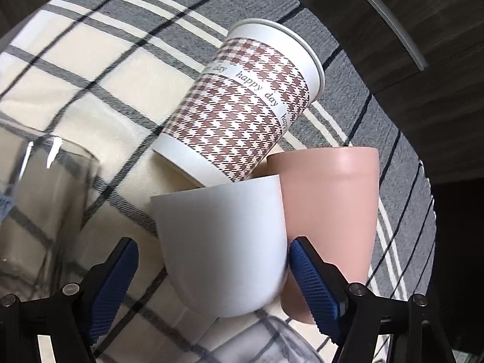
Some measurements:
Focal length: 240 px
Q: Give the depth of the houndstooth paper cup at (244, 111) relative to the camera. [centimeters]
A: 11.0 cm
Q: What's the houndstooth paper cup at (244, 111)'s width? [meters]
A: 0.055 m
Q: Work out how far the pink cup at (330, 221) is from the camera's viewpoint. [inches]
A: 4.3 in
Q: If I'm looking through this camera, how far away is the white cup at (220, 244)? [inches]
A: 3.7 in
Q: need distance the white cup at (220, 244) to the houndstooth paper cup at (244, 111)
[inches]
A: 2.4 in
